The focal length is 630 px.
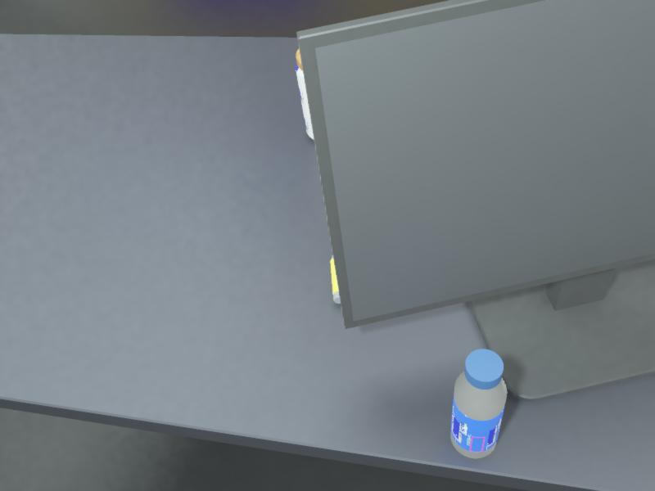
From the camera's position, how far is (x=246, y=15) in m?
2.48

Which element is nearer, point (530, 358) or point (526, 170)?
point (526, 170)

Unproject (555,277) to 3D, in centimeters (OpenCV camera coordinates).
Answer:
(22.2, 3.2, 61.6)

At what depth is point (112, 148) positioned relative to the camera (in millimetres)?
966

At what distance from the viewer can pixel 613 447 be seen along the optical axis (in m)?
0.59

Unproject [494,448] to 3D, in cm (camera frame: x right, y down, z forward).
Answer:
(15.8, 19.2, 59.8)

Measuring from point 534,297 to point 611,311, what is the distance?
7.9 cm

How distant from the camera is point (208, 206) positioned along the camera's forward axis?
2.819ft

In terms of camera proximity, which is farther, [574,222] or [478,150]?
[574,222]

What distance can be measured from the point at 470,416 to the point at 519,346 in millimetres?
150

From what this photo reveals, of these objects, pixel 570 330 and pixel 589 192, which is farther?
pixel 570 330

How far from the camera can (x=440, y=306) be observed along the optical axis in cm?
61.4

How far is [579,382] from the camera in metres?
0.62

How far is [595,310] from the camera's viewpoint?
2.215 ft

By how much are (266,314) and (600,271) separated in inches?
14.21

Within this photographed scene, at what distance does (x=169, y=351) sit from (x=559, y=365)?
419mm

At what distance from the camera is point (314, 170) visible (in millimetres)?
883
